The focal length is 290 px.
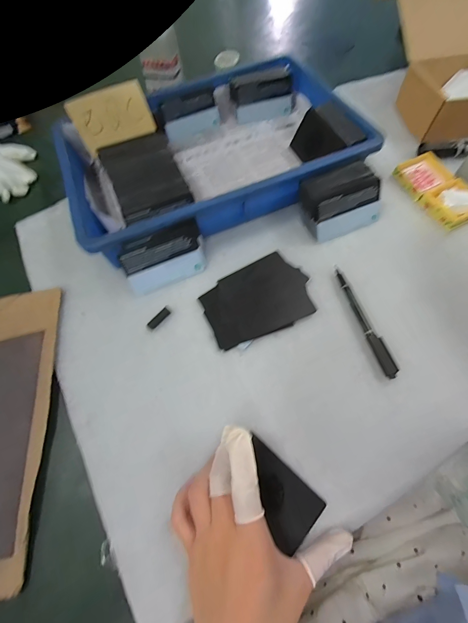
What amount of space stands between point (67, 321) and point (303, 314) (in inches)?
10.45

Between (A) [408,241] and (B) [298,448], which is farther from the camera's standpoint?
(A) [408,241]

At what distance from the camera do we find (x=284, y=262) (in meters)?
0.345

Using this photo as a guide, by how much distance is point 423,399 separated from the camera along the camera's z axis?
0.277 m

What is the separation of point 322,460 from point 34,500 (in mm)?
249

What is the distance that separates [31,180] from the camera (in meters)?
0.445

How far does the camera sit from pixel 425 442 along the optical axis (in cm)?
25.9

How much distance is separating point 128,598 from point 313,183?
0.421m

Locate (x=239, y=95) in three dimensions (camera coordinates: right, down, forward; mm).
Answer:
(8, -323, 435)

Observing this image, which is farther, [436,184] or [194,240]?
[436,184]

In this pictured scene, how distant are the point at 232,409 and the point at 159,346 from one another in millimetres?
103

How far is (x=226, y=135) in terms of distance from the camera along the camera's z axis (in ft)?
1.488

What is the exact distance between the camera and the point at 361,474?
250 millimetres

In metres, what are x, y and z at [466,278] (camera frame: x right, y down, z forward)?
(0.260, -0.037, 0.325)

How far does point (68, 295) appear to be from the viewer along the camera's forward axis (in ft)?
1.142

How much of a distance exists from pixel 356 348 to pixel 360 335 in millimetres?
15

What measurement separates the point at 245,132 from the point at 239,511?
1.599ft

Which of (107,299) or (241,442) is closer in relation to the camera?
(241,442)

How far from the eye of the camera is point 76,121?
0.363 metres

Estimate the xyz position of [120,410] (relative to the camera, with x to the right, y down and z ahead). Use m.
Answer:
(-0.112, 0.098, 0.288)

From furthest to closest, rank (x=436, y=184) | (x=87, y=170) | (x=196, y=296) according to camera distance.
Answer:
(x=87, y=170)
(x=436, y=184)
(x=196, y=296)

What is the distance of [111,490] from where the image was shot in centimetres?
25.5

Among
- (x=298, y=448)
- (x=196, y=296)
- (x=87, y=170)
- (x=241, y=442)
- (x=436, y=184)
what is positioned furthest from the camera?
(x=87, y=170)
